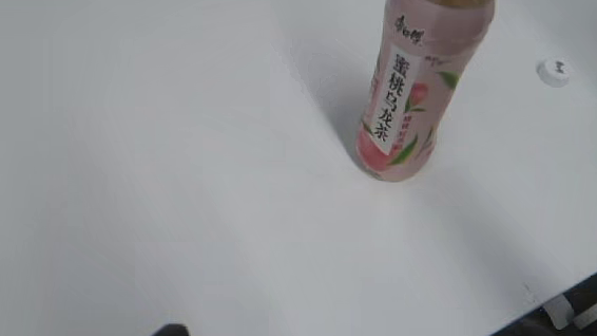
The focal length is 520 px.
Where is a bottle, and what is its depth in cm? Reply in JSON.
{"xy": [416, 87], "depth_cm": 32.6}
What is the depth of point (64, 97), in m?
0.432
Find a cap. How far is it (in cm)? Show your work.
Pixel: (552, 70)
Edges: (553, 59), (553, 87)
Size in pixels = 87 - 59 = 28 px
Real size ~ 2.8 cm
Distance = focal length * real size / size in pixels = 520 * 2.8 / 28 = 52.0 cm
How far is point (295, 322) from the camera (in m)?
0.354
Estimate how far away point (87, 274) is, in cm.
35.9
